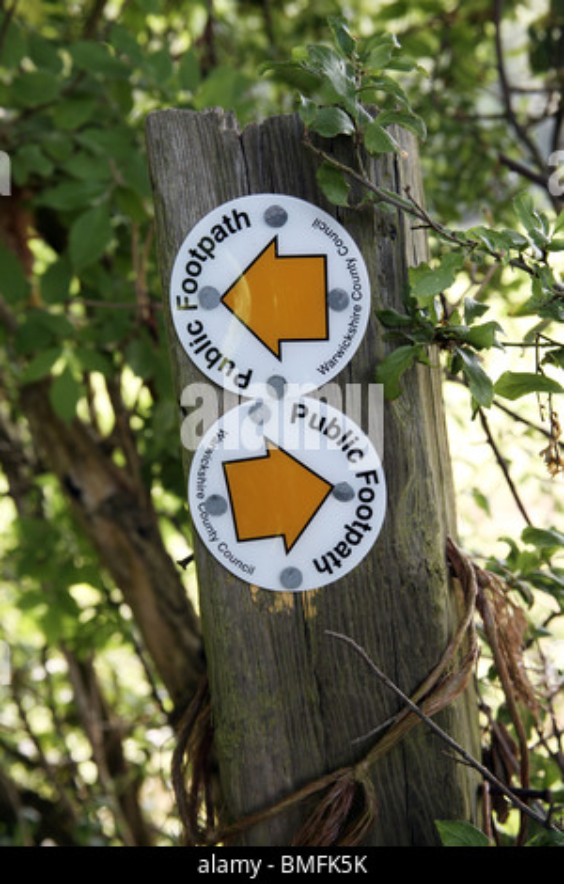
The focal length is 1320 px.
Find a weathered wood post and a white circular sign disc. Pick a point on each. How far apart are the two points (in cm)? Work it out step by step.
Weathered wood post: pixel (384, 597), depth ≈ 49.6 cm
White circular sign disc: pixel (269, 296), depth ≈ 48.6 cm
Gap in the image plane ≈ 12.0 cm
Depth gap = 49.6 - 48.6 = 1.0 cm
Total distance = √(gap in the image plane² + depth gap²) = √(12.0² + 1.0²) = 12.0 cm
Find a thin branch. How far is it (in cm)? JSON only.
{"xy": [442, 732], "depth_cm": 48.0}
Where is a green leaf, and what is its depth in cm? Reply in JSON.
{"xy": [89, 237], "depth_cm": 66.1}
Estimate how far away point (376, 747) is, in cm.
49.2
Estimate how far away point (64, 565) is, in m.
0.76
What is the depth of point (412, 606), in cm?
49.6
